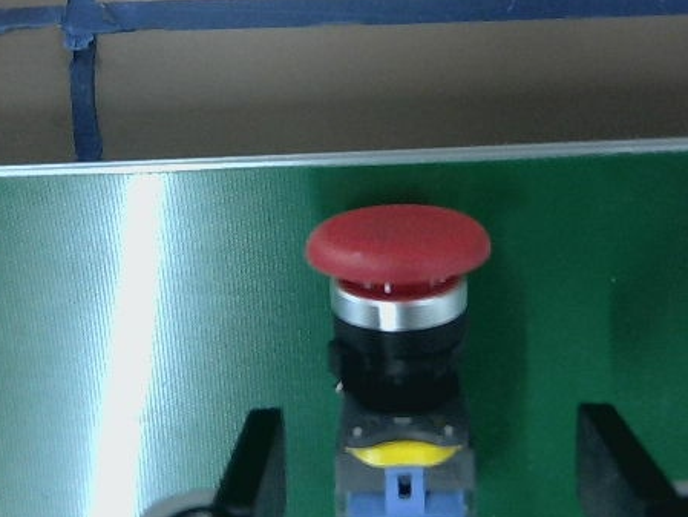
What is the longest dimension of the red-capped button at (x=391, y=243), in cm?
4.3 cm.
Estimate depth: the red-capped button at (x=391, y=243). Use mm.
160 mm.
